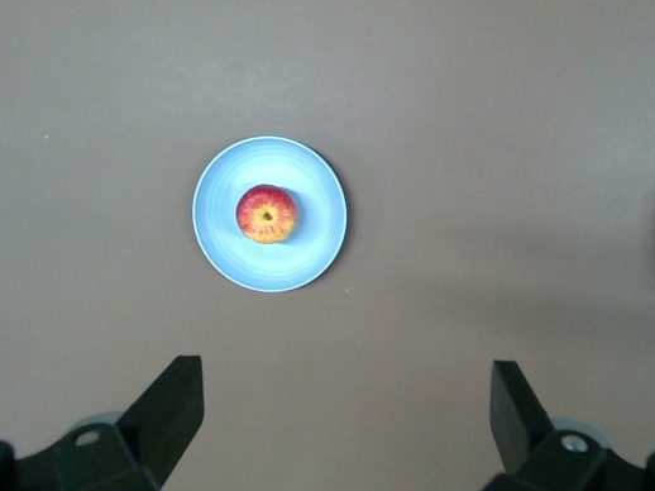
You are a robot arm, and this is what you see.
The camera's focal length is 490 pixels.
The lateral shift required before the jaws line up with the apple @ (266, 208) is 0.121 meters to the left.
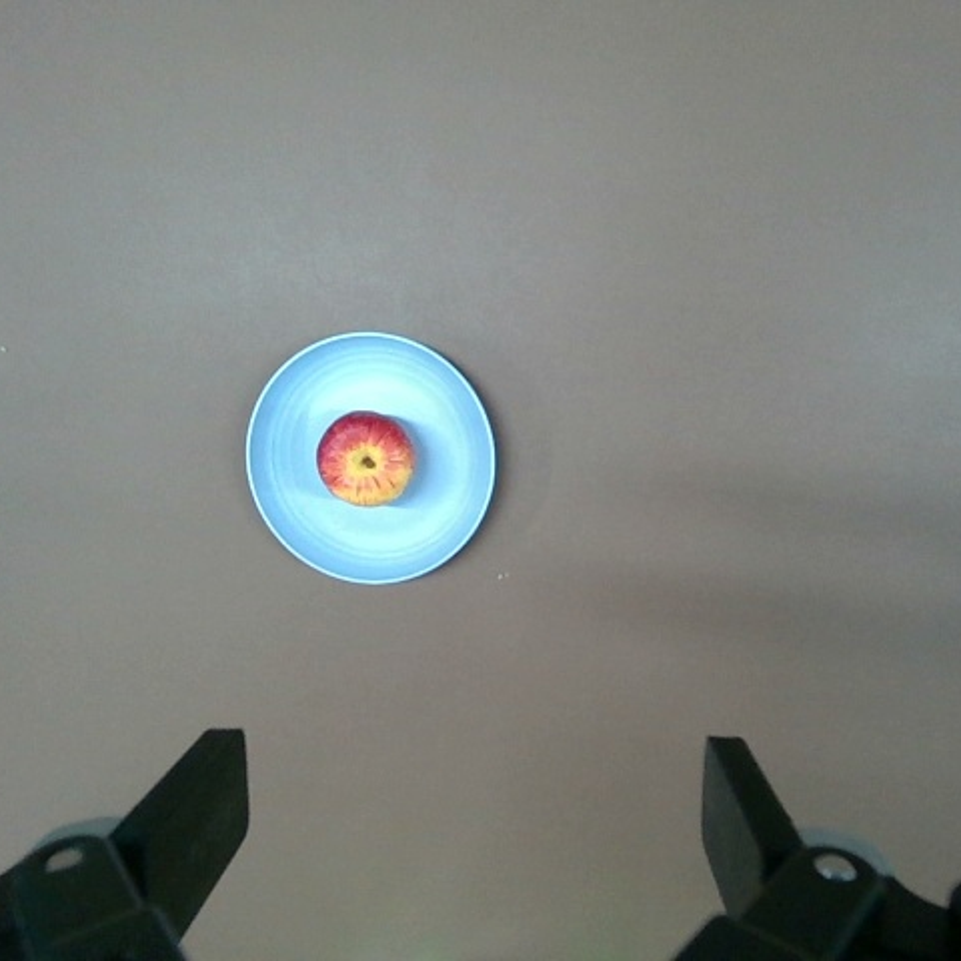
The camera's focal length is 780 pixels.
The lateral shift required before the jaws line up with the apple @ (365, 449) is 0.105 meters to the left.
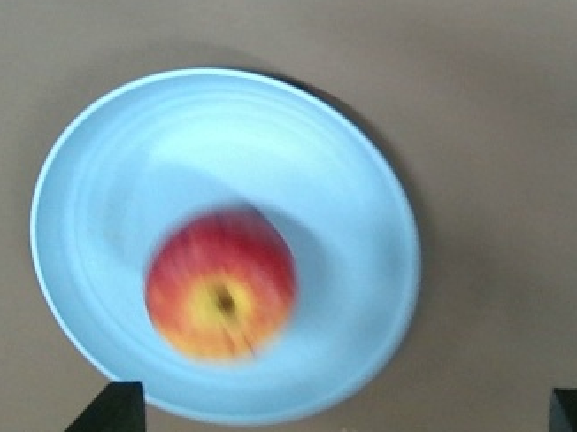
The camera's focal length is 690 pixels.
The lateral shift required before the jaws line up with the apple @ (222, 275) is 0.065 meters to the left.
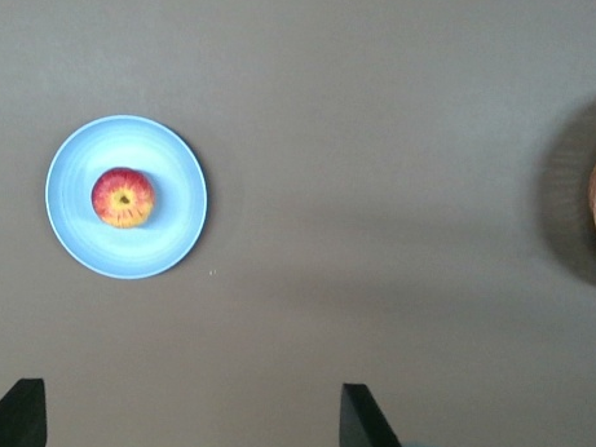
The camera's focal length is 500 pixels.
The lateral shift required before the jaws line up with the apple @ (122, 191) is 0.105 meters to the left.
